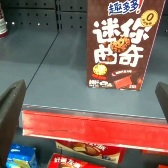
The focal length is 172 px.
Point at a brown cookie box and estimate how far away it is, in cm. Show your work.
Position in the image: (125, 42)
Edge pixels: (87, 42), (152, 44)
Apparent size = √((152 − 87)² + (44 − 42)²) = 65 px
Real size ≈ 8.3 cm
Distance from the camera = focal length × real size / apparent size = 172 × 8.3 / 65 = 22.0 cm
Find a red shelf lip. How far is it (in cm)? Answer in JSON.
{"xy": [123, 129], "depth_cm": 23.2}
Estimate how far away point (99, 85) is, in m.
0.272
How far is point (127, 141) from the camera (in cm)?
23.5
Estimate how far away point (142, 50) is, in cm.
22.4
